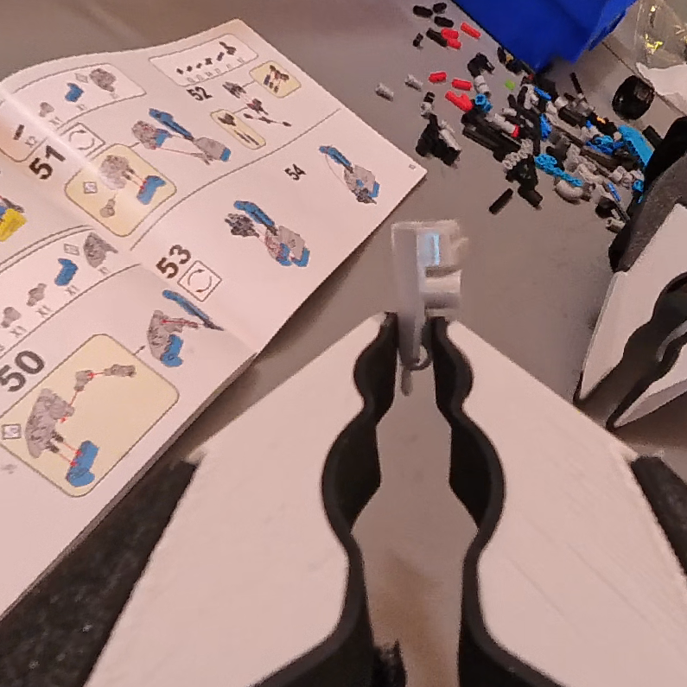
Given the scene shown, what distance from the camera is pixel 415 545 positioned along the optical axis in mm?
242

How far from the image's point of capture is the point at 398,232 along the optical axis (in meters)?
0.14

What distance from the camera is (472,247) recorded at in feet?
1.21

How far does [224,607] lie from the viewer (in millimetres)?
74

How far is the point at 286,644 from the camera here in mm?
69

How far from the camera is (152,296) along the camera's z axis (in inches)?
9.28

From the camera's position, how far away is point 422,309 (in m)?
0.13

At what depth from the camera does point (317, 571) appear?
0.254 feet
